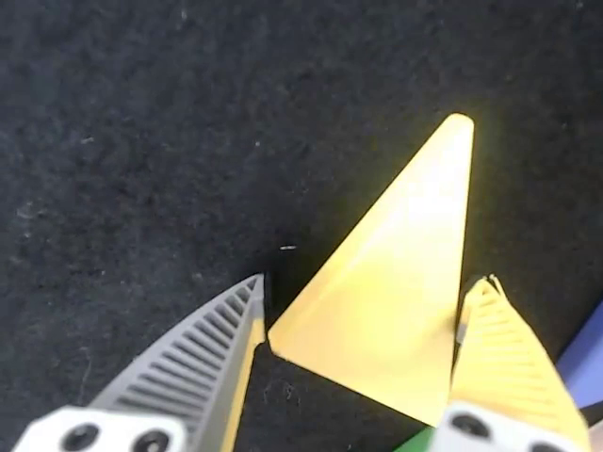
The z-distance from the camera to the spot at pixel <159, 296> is 11 cm.
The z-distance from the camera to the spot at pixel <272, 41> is 8 cm.
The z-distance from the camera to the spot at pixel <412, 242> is 10 cm.
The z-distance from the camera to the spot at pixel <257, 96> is 9 cm.
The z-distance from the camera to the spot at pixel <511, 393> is 8 cm.
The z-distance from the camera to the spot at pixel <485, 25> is 8 cm.
